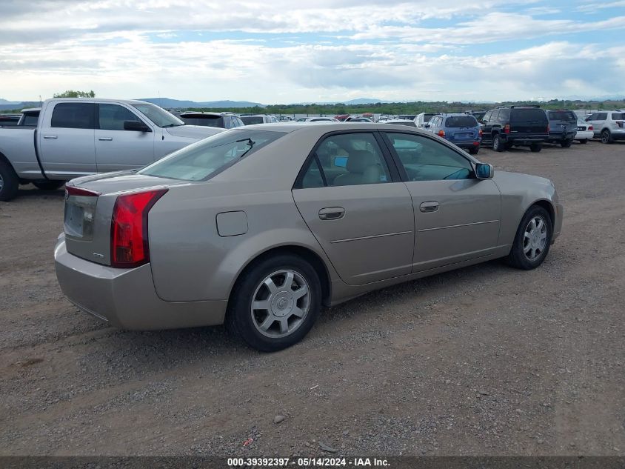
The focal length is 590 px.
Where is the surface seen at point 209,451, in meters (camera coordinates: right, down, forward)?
(-0.54, 1.13, 3.08)

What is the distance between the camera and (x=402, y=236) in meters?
4.87

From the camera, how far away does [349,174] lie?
4703 millimetres

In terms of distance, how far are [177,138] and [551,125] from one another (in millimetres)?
20562

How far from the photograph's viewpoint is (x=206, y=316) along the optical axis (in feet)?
12.9

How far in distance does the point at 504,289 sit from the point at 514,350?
1.44 metres

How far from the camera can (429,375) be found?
12.7 ft

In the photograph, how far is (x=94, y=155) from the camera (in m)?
10.6

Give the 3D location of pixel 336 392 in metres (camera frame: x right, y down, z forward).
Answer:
(0.15, 0.98, 3.67)

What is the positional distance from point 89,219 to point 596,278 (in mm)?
4844

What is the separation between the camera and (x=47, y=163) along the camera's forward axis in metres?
10.7

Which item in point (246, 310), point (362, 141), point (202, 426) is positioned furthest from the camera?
point (362, 141)

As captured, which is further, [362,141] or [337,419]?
[362,141]

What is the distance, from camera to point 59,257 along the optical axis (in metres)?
4.23

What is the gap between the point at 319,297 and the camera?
4.41m

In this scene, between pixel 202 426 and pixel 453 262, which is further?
pixel 453 262

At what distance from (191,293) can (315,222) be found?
1.05 metres

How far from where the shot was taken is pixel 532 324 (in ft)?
15.5

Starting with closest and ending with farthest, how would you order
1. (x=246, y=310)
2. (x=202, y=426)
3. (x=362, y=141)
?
(x=202, y=426) < (x=246, y=310) < (x=362, y=141)

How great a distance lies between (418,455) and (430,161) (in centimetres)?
296

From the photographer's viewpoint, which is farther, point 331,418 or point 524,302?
point 524,302

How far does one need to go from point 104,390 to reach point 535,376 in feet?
9.15

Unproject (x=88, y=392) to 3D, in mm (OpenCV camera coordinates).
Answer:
(-1419, 999, 3732)
